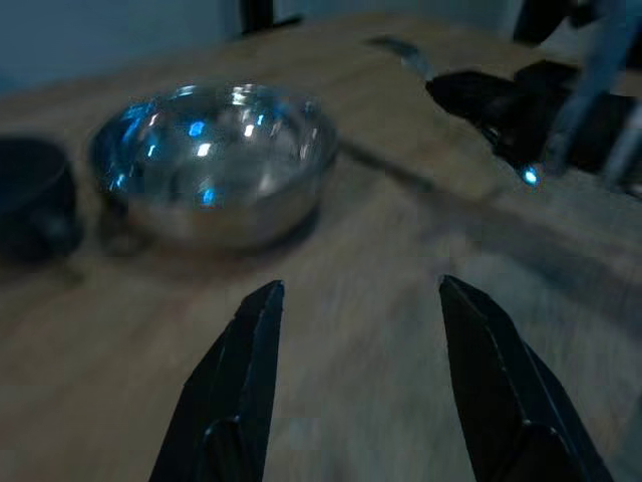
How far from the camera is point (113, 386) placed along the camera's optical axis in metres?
0.210

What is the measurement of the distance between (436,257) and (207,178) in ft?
0.623

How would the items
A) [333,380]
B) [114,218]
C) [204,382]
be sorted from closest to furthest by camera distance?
1. [204,382]
2. [333,380]
3. [114,218]

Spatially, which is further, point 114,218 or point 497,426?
point 114,218

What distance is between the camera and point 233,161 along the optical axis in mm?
338

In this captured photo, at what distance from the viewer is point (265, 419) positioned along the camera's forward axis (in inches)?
3.15

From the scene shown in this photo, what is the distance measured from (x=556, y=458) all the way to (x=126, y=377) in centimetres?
21.0

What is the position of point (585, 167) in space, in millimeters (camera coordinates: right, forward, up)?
(160, 246, 43)

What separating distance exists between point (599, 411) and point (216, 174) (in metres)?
0.297

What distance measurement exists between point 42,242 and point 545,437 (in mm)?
310

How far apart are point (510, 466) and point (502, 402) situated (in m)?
0.010

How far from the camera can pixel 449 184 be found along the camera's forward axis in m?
0.356

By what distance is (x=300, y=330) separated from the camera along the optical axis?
9.40 inches

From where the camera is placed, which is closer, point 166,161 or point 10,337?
point 10,337

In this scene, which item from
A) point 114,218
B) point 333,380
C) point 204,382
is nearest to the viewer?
point 204,382

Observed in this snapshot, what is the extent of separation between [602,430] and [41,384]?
0.286 metres

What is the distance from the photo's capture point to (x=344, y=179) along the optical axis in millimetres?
356

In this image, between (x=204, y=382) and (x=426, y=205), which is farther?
(x=426, y=205)

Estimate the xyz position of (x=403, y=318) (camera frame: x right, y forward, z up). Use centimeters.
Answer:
(4.9, 24.8, -4.9)

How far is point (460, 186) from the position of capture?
1.163ft

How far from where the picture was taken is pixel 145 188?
0.307m

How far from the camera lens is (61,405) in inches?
7.95

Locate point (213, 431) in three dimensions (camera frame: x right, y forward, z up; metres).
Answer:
(-0.017, 0.063, -0.030)
